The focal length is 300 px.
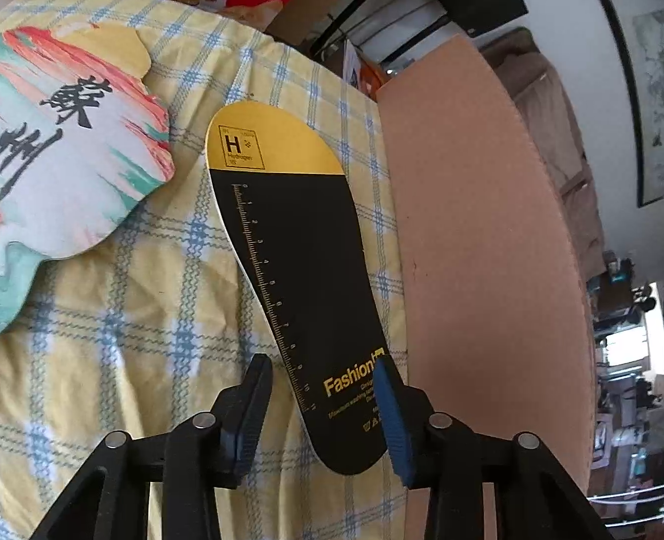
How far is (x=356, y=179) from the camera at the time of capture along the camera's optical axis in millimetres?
201

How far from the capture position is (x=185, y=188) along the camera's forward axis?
12.2 centimetres

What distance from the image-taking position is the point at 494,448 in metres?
0.065

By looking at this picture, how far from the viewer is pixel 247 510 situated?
96 mm

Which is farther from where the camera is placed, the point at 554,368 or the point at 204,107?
the point at 204,107

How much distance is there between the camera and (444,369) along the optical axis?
0.163 metres

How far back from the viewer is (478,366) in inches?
5.79

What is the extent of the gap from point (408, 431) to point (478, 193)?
150 mm

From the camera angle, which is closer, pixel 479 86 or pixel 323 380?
pixel 323 380

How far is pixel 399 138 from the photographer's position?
0.229m

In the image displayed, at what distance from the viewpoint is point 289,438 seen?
121 mm

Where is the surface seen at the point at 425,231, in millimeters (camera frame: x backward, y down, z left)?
(-195, -26, -62)

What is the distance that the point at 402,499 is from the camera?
0.153 metres

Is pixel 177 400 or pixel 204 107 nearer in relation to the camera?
pixel 177 400

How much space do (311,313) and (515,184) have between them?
13.6 centimetres

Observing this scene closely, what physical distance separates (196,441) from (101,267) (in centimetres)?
7.5

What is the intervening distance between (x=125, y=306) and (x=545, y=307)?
18.6 cm

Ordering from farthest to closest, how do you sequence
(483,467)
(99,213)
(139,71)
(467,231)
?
(467,231) > (139,71) > (99,213) > (483,467)

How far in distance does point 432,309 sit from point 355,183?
9.6 cm

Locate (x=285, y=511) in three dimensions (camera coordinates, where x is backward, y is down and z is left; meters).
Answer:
(-0.106, 0.111, 0.020)

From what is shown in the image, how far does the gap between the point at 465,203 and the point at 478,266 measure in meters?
0.041

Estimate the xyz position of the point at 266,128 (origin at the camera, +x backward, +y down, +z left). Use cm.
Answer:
(-15.8, -8.1, 3.6)

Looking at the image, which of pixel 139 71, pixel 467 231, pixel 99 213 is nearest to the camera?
pixel 99 213
